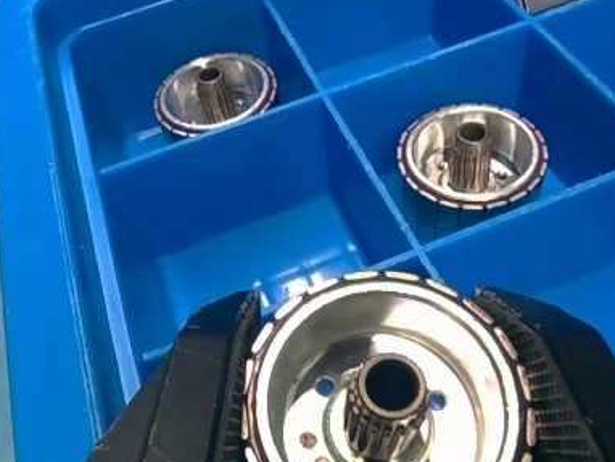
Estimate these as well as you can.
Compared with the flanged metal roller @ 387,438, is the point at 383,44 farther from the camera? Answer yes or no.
yes
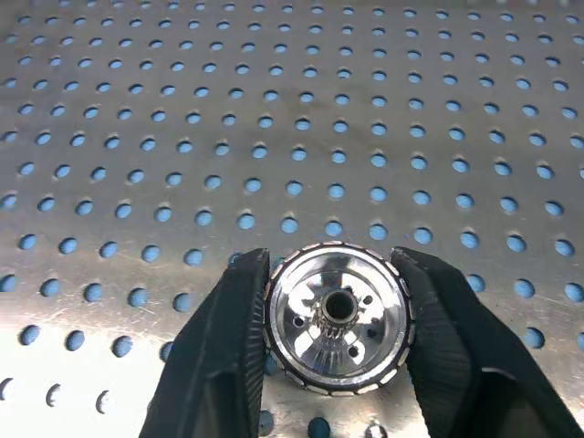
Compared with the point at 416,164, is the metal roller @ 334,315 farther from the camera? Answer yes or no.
no
